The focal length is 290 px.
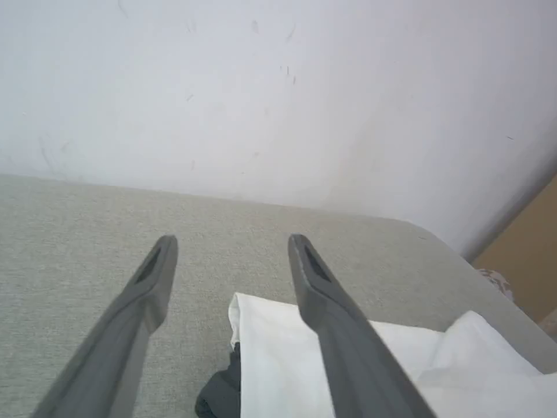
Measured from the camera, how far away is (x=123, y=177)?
51.9 cm

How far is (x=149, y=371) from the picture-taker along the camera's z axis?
204 mm

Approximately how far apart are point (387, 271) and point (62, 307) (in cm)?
39.4

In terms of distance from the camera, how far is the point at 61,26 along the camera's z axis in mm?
353

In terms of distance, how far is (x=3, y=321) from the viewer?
18.8 cm

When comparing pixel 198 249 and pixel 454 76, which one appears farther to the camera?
pixel 454 76

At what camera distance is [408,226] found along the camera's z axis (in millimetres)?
657

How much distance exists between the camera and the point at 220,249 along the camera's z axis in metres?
0.337

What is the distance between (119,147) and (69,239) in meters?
0.268

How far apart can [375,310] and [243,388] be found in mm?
201

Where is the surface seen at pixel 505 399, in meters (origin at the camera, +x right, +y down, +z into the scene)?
(0.201, 0.169, 0.270)

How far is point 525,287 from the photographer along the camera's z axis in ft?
3.022

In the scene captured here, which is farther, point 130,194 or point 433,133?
point 433,133

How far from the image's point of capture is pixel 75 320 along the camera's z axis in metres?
0.209

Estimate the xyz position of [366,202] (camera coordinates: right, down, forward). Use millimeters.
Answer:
(230, -17, 788)

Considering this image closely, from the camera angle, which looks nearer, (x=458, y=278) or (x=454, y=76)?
(x=458, y=278)

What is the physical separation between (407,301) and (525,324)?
0.236 meters
